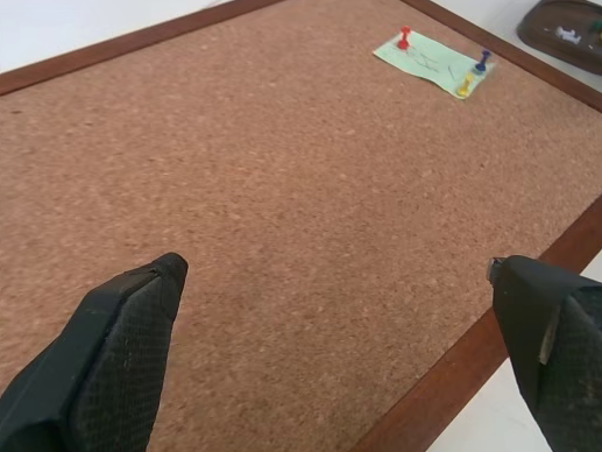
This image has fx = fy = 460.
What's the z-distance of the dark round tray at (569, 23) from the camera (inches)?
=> 14.5 inches
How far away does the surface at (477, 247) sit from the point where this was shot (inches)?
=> 8.6 inches
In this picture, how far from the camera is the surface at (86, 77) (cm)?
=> 27.1 centimeters
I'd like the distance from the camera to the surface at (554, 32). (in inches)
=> 14.1 inches
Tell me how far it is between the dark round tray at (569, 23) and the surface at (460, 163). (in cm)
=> 21.5 centimeters
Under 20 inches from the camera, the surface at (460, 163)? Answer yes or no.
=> yes
